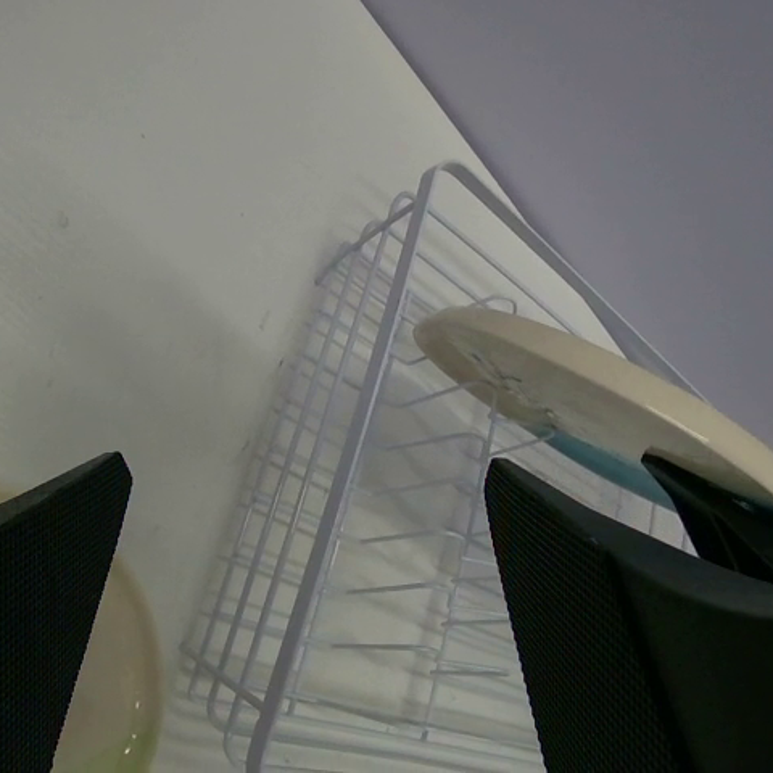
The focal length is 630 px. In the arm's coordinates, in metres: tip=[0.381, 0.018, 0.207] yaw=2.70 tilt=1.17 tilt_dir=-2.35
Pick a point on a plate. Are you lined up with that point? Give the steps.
Plate: pixel (110, 733)
Going straight down, the gripper lands at: (69, 479)
Error right in the image ≈ 0.029 m
Error up in the image ≈ -0.121 m
Image right, in the arm's axes = (cos(yaw), sin(yaw)) = (cos(2.70), sin(2.70)) = (-0.904, 0.427)
Image up, in the arm's axes = (-sin(yaw), cos(yaw)) = (-0.427, -0.904)
Move = error right × image right + error up × image up = 0.029 × (-0.904, 0.427) + (-0.121) × (-0.427, -0.904) = (0.025, 0.122) m
Target = tip + move = (0.381, 0.018) + (0.025, 0.122) = (0.406, 0.140) m
Distance to move = √(0.025² + 0.122²) = 0.125 m
Lined up (within 0.02 m)? 0.125 ≥ 0.02, so no
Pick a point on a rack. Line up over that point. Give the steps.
Rack: pixel (350, 648)
Going straight down, the gripper lands at: (69, 479)
Error right in the image ≈ 0.179 m
Error up in the image ≈ -0.100 m
Image right, in the arm's axes = (cos(yaw), sin(yaw)) = (cos(2.70), sin(2.70)) = (-0.904, 0.427)
Image up, in the arm's axes = (-sin(yaw), cos(yaw)) = (-0.427, -0.904)
Move = error right × image right + error up × image up = 0.179 × (-0.904, 0.427) + (-0.100) × (-0.427, -0.904) = (-0.119, 0.167) m
Target = tip + move = (0.381, 0.018) + (-0.119, 0.167) = (0.262, 0.185) m
Distance to move = √((-0.119)² + 0.167²) = 0.205 m
Lined up already (within 0.02 m)? 0.205 ≥ 0.02, so no
